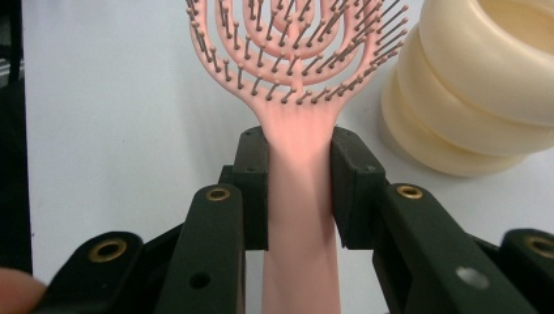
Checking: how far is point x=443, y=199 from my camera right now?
About 0.187 m.
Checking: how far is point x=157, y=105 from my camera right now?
About 0.222 m.
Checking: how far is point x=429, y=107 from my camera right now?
About 0.155 m.
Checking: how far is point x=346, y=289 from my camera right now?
About 0.165 m.
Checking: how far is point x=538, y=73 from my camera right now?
About 0.111 m.
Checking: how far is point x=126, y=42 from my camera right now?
About 0.248 m.
